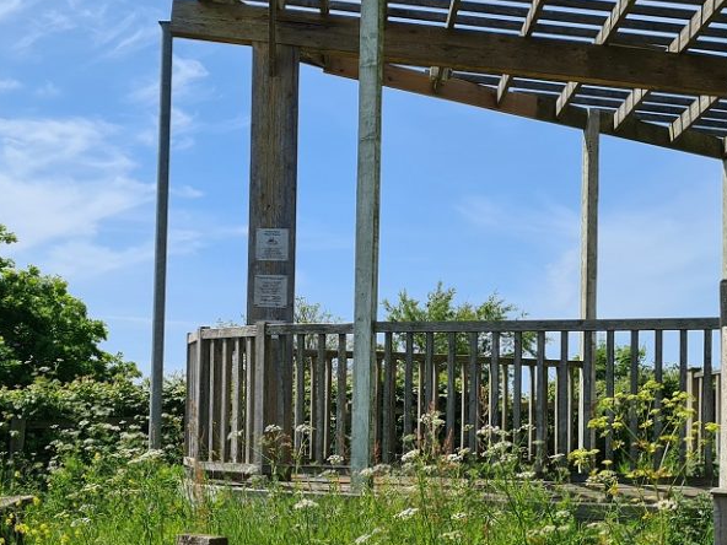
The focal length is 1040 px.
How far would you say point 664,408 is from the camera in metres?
8.43

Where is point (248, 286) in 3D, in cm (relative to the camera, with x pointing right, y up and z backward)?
(-115, -15, -1042)

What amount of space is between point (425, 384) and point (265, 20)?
437 cm

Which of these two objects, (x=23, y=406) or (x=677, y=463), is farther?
(x=23, y=406)

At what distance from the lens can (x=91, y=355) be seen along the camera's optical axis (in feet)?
109

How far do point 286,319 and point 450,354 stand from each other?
268cm

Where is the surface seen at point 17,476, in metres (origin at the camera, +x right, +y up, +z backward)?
(-4.11, -2.43, -12.21)

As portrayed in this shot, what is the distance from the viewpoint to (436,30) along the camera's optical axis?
35.7 ft

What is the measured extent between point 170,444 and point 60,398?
7.86 feet

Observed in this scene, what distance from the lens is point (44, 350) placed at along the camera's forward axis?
30233mm

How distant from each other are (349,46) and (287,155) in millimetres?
1281

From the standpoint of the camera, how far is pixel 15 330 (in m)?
30.0

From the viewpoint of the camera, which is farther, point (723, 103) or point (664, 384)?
point (723, 103)

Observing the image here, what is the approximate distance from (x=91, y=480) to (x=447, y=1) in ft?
18.3

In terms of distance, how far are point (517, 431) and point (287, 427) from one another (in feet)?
7.09

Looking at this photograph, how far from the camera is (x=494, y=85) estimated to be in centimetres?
1268

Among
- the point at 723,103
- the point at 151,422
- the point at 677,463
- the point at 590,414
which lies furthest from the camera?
the point at 723,103

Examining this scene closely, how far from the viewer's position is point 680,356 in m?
7.58

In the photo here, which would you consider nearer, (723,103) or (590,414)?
(590,414)

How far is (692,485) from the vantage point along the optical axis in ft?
26.1

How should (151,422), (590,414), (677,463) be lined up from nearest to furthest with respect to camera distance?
(677,463), (590,414), (151,422)

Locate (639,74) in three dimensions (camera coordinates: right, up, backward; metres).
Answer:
(2.82, 2.02, -10.97)

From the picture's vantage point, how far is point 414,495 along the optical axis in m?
6.24
